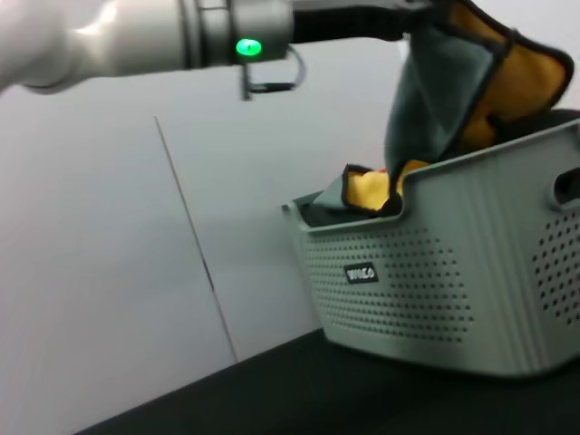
depth from camera for the point at [377, 75]
In metres, please. -> 0.856 m
closest to cam between the point at [436, 333] and the point at [123, 79]? -> The point at [436, 333]
Please report the distance between the lens and the point at [381, 156]. In metres, please. -> 0.855 m
i need the depth for the point at [51, 299]
In metres, please. -> 0.679 m
Depth of the point at [26, 275] from the viewer? In metres, please. -> 0.670 m
Tell me how far into the scene the point at [217, 329] sits, measured from the camera. In metres, please. -> 0.751 m
Q: distance between the point at [377, 75] and the point at [381, 156]? In metres, please. -> 0.125 m
